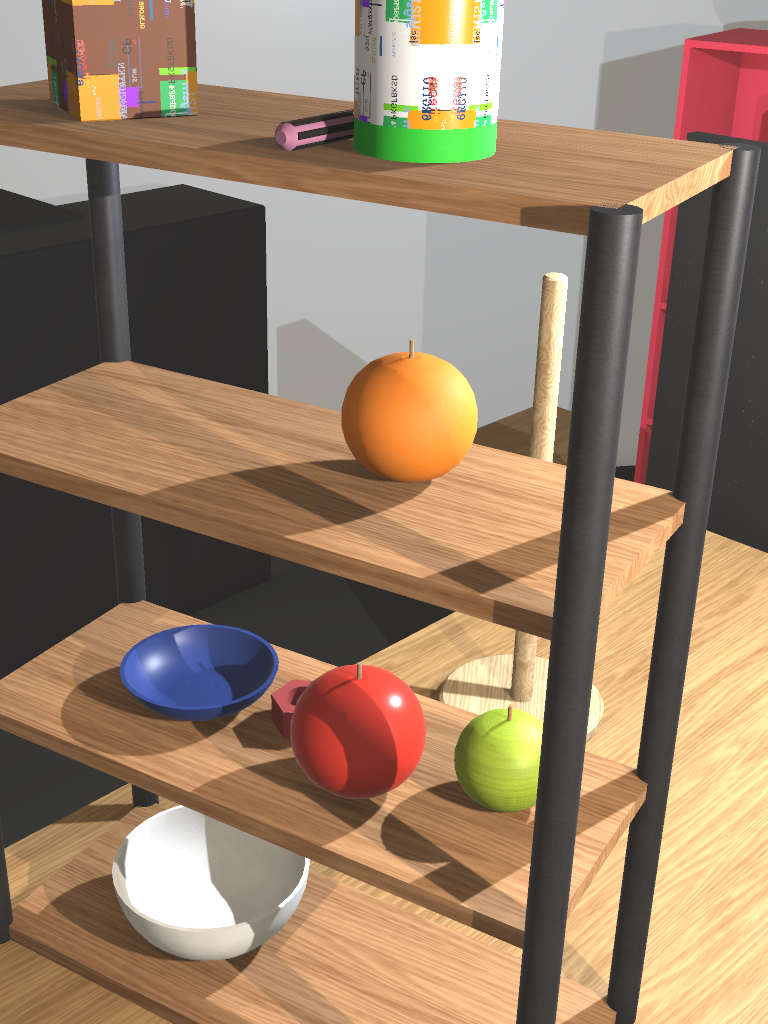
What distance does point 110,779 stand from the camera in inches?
89.31

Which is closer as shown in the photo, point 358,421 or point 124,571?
point 358,421

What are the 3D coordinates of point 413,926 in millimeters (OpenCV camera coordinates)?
(22, 304, 973)

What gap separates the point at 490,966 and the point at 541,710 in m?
0.327

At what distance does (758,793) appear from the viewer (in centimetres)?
114.5

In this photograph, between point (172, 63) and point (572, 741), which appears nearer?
point (572, 741)

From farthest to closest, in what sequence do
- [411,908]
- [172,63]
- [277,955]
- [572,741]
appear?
[411,908] > [277,955] > [172,63] > [572,741]

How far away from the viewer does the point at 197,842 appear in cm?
100.7

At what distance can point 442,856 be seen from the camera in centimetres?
75.5

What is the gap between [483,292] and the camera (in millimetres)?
3243

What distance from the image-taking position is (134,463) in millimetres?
767

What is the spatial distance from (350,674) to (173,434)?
0.595ft

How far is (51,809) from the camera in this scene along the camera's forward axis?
2193mm

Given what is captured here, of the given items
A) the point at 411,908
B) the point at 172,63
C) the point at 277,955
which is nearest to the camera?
the point at 172,63

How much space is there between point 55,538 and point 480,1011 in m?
1.712

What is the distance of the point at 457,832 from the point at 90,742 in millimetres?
244

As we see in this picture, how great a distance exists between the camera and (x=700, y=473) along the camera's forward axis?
72.7cm

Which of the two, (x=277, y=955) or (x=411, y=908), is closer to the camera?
(x=277, y=955)

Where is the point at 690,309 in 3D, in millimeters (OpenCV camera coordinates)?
(354, -234, 1529)

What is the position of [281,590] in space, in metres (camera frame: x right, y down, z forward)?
(-0.223, 0.171, 2.877)

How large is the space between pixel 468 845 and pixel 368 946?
23.3 cm

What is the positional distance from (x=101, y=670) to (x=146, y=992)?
223mm

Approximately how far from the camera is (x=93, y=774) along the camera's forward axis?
2.280m
